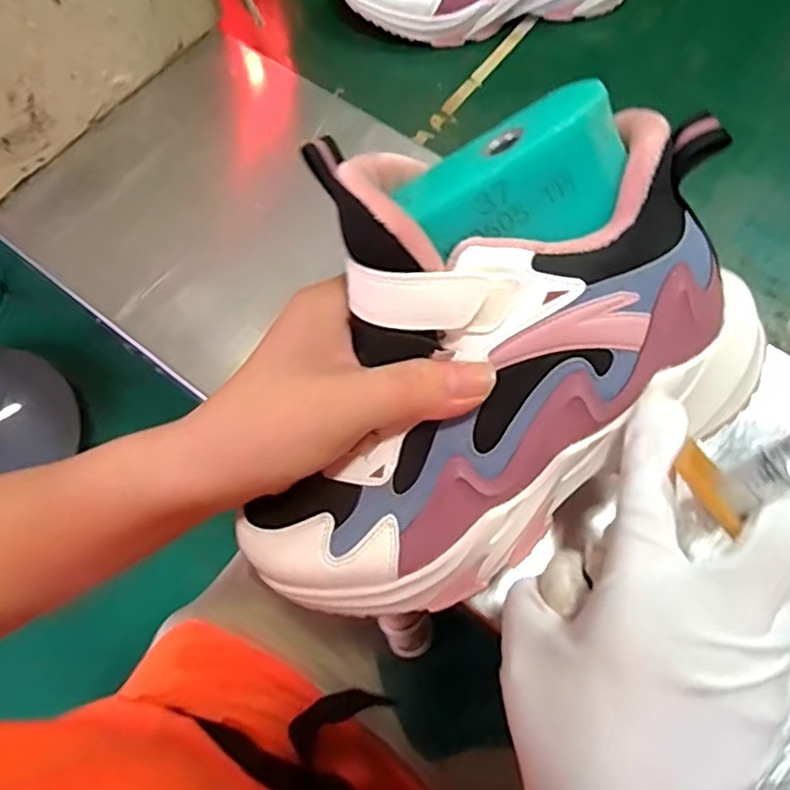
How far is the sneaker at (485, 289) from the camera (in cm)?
28.6
